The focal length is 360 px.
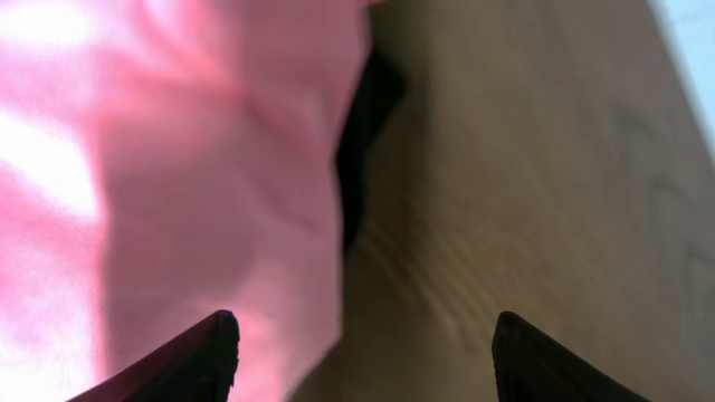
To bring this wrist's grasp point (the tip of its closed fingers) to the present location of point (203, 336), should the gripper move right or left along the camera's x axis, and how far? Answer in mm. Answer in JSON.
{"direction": "left", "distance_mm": 33}

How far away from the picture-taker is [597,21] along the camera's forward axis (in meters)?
0.290

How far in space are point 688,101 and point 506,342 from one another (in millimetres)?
423

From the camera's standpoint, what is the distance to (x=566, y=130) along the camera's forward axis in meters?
0.291

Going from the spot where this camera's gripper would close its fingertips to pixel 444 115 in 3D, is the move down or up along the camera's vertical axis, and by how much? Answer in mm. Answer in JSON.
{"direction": "up", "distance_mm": 91}

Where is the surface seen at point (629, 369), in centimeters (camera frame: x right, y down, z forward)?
(28.3, 17.6, 37.8)

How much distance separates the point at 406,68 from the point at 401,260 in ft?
0.401

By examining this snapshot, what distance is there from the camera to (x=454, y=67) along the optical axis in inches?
9.38

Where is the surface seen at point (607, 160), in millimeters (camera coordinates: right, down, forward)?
(217, -37, 318)

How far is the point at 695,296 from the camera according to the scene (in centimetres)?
41.8

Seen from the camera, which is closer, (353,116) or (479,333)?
(353,116)

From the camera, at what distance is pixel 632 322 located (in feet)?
1.213

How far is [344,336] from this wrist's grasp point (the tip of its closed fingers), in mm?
144

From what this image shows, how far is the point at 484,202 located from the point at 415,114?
3.38 inches

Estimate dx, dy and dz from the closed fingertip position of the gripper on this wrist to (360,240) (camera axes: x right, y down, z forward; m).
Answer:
(0.000, -0.010, 0.130)

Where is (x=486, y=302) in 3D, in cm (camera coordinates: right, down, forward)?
(9.6, 7.7, 27.8)

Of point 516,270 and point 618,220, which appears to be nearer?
point 516,270

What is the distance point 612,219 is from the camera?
0.333m

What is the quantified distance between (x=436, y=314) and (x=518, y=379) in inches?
7.21

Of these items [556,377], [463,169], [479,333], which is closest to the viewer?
[556,377]

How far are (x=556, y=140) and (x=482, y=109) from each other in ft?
0.268

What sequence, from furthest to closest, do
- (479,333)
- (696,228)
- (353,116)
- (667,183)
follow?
(696,228) > (667,183) > (479,333) > (353,116)

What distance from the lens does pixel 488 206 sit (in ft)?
0.872

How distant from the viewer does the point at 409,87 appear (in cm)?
22.6

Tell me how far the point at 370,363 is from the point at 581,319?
217mm

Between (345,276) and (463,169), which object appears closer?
(345,276)

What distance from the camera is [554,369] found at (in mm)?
66
